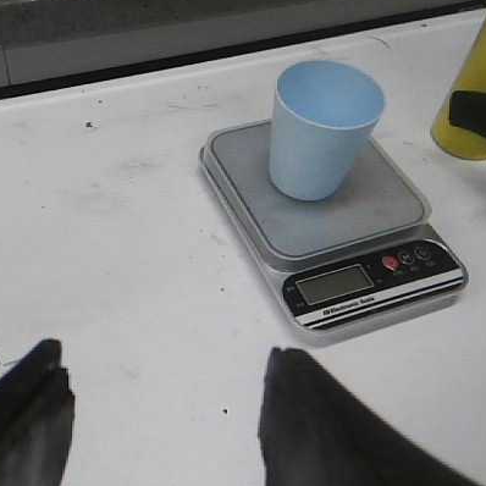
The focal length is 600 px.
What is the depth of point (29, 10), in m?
0.513
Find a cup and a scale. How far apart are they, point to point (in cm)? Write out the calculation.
Cup: pixel (329, 104), depth ≈ 44.5 cm
Scale: pixel (353, 263), depth ≈ 44.5 cm
Difference across the image ≈ 11.9 cm
Depth difference = 44.5 − 44.5 = 0.0 cm
Distance = √(difference across the image² + depth difference²) = √(11.9² + 0.0²) = 11.9 cm
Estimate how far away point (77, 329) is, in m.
0.422
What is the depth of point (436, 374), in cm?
41.6
